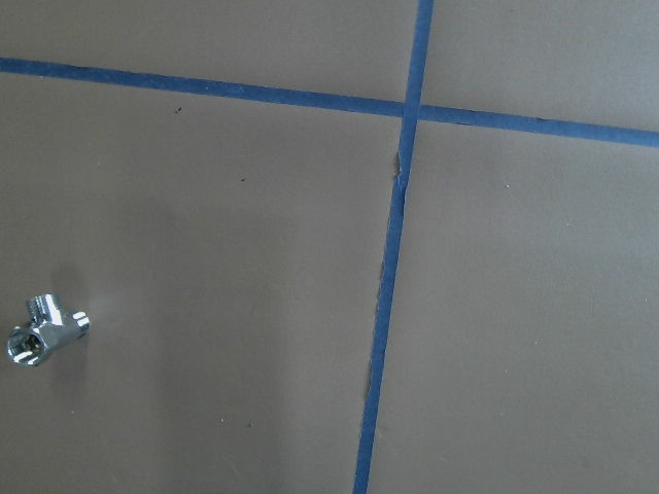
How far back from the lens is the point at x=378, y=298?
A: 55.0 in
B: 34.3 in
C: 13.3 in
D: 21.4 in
C: 13.3 in
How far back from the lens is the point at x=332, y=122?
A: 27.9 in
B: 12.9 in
B: 12.9 in
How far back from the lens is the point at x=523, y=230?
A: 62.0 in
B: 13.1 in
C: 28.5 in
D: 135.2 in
B: 13.1 in
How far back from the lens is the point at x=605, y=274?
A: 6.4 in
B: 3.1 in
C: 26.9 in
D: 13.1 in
D: 13.1 in
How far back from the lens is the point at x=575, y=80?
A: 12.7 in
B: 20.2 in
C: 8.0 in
A: 12.7 in
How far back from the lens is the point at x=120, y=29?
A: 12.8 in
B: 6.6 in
A: 12.8 in
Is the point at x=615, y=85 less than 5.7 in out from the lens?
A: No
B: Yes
A: No
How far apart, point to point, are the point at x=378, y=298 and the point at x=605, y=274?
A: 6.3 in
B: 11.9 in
A: 6.3 in
